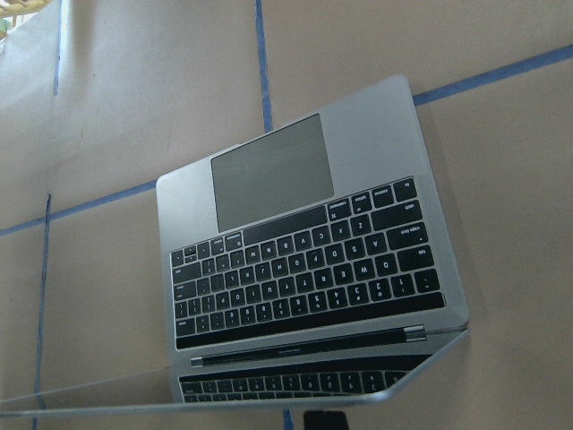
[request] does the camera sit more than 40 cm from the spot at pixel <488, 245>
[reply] No
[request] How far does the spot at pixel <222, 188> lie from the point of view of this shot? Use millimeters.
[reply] 442 mm.
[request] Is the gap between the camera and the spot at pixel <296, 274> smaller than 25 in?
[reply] Yes
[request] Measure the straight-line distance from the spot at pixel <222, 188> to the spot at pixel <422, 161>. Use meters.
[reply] Around 0.208 m, point to point.
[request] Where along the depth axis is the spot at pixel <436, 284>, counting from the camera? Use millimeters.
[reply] It's about 313 mm away.
